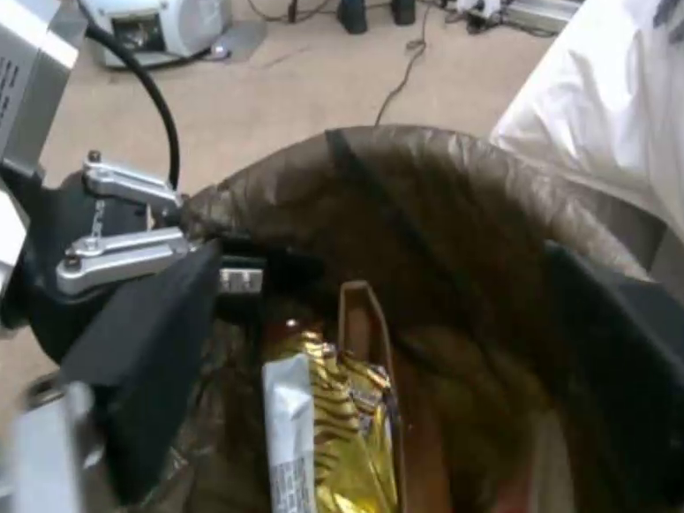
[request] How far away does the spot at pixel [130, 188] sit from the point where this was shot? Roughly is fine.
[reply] 10 inches
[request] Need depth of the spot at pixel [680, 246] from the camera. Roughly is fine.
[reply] 26 inches
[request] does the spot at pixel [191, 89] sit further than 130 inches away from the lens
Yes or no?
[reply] no
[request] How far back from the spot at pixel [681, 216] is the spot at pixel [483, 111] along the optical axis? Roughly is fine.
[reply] 28 inches
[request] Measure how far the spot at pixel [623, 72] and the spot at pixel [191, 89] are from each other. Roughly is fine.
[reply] 51 inches
